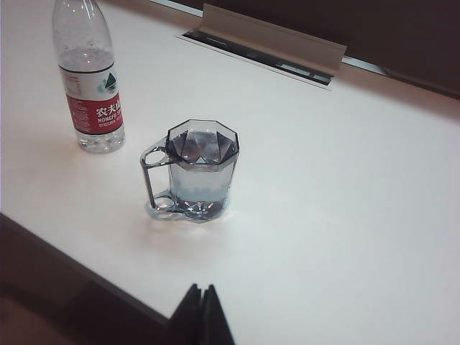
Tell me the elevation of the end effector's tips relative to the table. about 232 millimeters
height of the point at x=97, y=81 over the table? about 116 millimeters
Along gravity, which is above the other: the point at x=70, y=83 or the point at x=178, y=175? the point at x=70, y=83
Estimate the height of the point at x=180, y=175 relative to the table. about 78 millimeters
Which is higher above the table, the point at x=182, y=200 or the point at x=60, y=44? the point at x=60, y=44
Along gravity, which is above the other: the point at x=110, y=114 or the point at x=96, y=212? the point at x=110, y=114
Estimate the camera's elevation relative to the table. about 325 millimeters
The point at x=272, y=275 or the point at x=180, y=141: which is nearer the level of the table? the point at x=272, y=275
